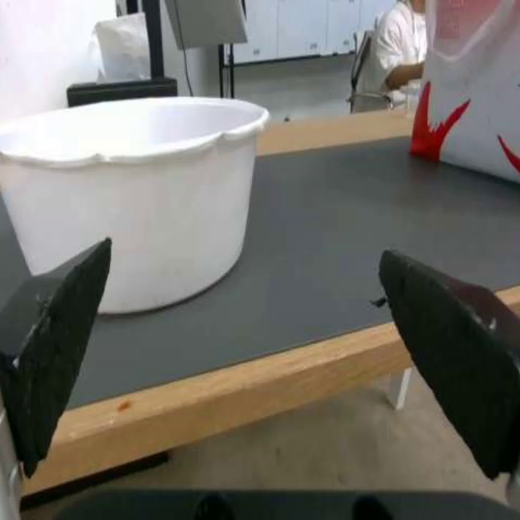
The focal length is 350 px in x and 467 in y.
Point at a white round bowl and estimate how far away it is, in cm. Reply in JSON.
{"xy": [134, 195], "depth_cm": 21.9}
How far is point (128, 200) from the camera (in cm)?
21.9
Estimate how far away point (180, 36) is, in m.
1.955
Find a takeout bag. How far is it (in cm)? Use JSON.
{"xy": [499, 87], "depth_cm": 39.7}
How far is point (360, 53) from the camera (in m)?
2.257
